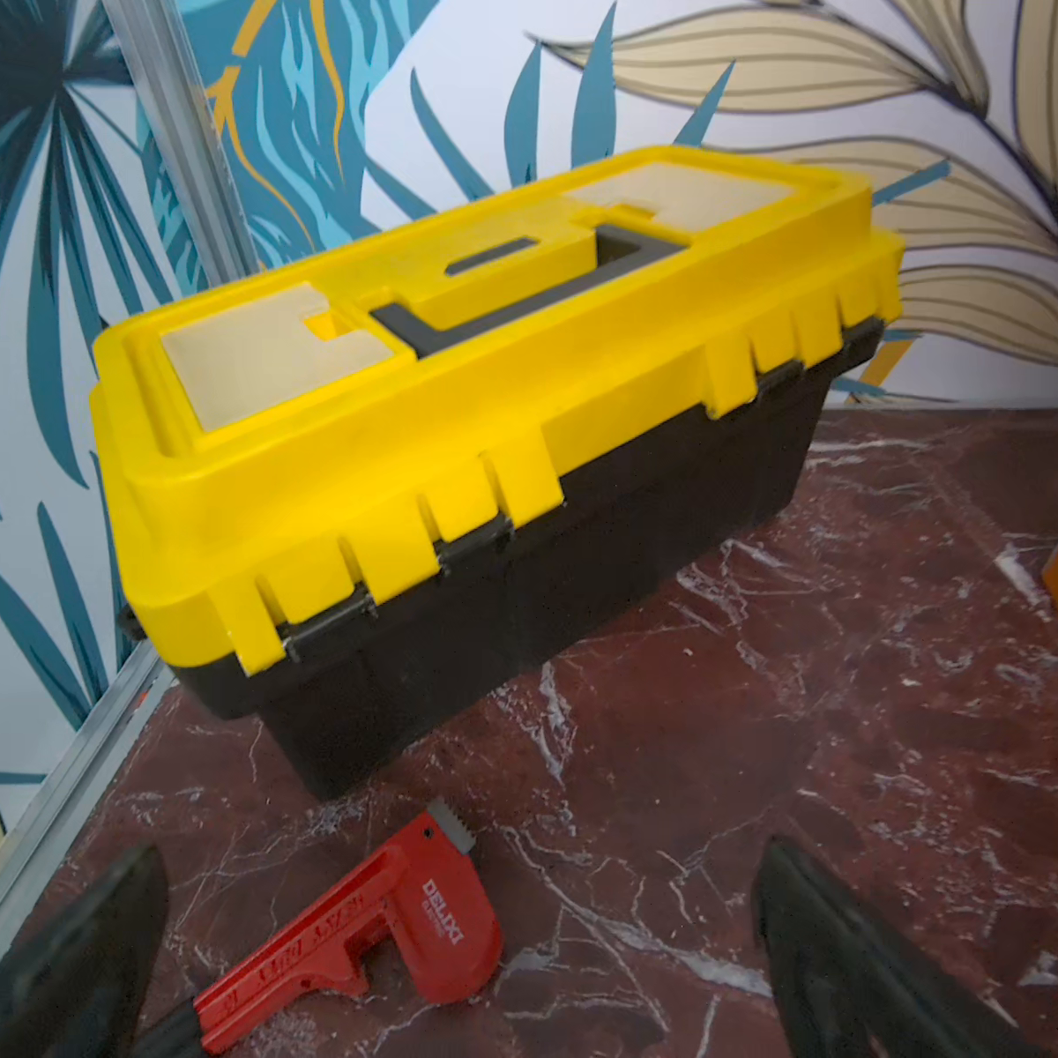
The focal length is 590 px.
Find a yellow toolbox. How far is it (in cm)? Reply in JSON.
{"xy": [428, 438], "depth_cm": 19.6}
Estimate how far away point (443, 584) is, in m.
0.21
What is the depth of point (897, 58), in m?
0.36
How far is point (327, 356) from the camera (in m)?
0.21
